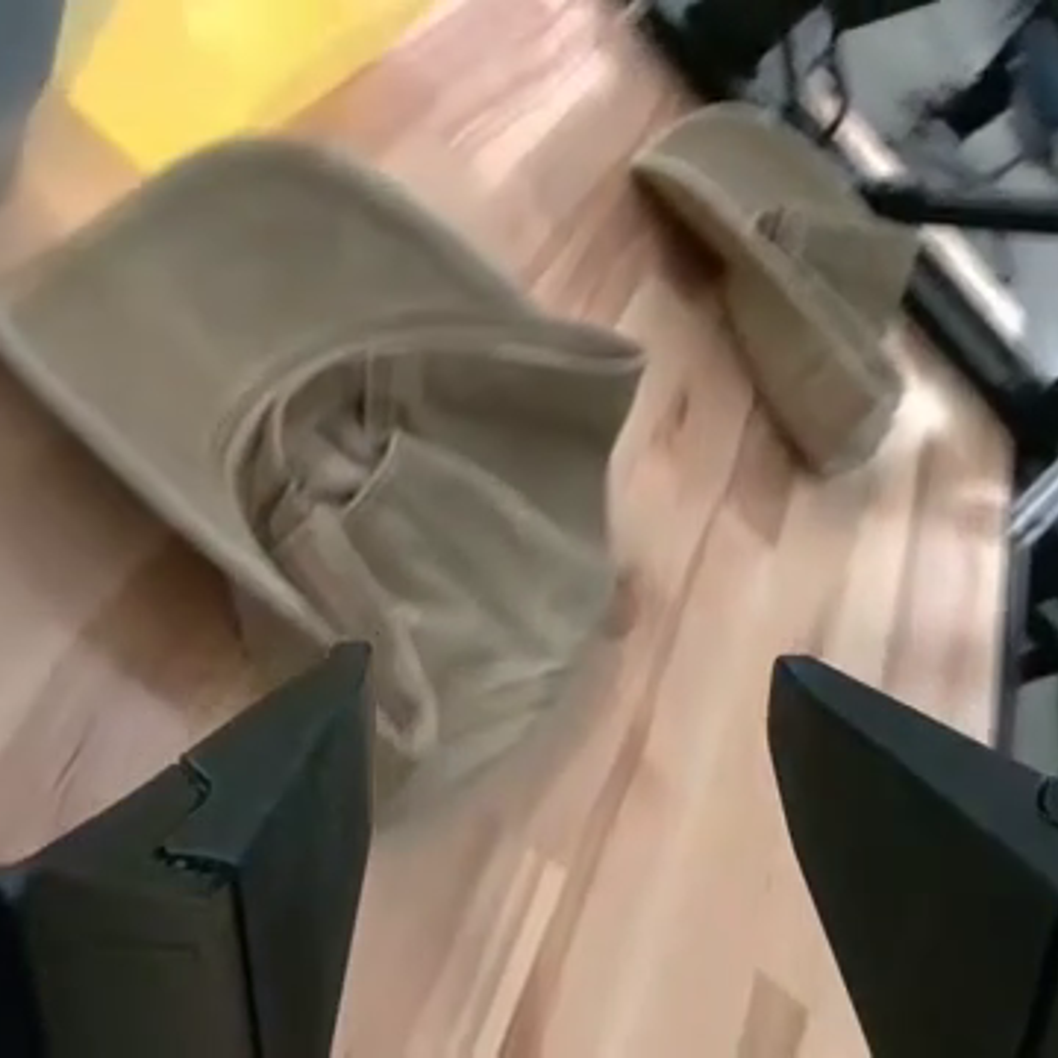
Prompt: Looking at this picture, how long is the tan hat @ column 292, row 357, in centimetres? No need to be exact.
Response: 22cm

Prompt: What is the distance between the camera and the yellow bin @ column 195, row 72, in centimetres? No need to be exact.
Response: 33cm

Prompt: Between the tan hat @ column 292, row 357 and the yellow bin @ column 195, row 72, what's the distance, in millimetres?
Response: 107mm

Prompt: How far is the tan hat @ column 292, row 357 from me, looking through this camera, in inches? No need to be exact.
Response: 13in

